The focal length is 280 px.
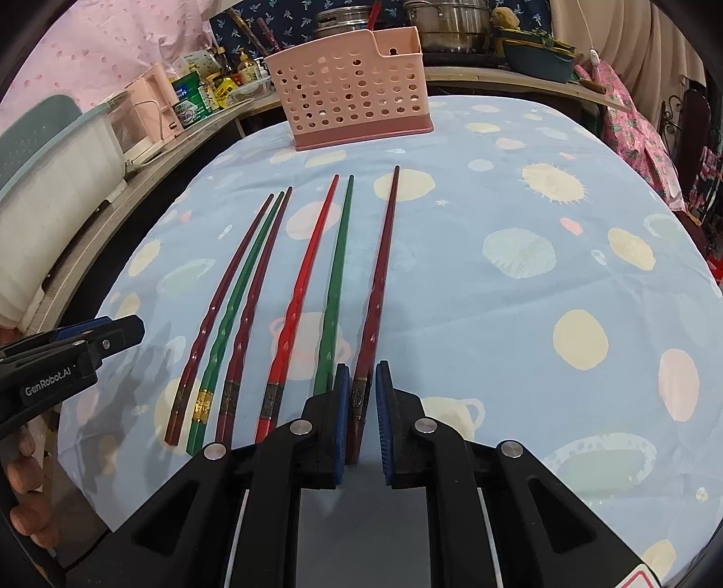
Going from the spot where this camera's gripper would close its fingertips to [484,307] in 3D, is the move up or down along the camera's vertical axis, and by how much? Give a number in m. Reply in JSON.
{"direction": "up", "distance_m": 0.035}

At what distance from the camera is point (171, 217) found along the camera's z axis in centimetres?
31.8

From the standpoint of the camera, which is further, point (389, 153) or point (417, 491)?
point (389, 153)

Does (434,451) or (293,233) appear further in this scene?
(293,233)

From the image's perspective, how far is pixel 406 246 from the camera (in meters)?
0.177

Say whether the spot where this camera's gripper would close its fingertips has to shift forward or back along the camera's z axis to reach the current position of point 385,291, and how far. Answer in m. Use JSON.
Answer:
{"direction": "forward", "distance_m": 0.029}

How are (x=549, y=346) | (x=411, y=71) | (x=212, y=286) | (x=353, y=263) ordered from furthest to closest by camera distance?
1. (x=411, y=71)
2. (x=212, y=286)
3. (x=353, y=263)
4. (x=549, y=346)

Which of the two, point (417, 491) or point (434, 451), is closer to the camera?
point (434, 451)

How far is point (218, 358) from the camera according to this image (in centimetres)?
15.3

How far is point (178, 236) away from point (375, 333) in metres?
0.274

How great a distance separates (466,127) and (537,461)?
14.19 inches

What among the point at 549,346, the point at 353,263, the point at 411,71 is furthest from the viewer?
the point at 411,71

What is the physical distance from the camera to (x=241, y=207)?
0.264 metres

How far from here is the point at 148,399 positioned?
0.482ft

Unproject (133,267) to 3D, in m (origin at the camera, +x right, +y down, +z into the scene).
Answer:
(-0.295, -0.047, 0.267)

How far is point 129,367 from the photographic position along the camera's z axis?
16.8 cm

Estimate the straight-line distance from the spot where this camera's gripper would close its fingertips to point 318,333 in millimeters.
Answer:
40

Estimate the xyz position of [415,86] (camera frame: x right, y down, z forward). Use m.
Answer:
(0.061, -0.255, 0.251)

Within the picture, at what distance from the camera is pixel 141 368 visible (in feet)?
0.542

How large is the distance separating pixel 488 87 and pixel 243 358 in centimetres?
78.0

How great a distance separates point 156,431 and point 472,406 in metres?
0.188

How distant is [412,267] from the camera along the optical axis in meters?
0.165

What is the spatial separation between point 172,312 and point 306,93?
0.287 m

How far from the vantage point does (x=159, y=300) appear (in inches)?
8.17

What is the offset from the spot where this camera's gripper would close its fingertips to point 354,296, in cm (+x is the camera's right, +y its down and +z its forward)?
(-0.6, -4.1, 3.2)

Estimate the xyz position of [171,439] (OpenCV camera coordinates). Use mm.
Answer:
(-116, 82, 125)

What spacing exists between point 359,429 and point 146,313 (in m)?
0.222
